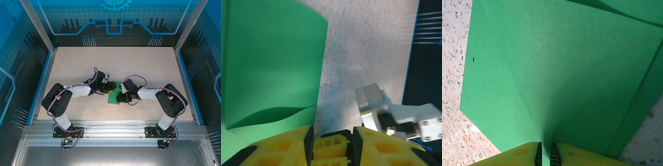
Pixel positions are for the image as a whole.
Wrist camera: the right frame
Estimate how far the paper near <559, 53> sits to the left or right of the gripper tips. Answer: 0.4 cm to the right.
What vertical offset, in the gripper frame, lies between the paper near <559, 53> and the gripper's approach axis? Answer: 4.5 cm up.
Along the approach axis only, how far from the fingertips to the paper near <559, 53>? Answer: 0.7 cm.
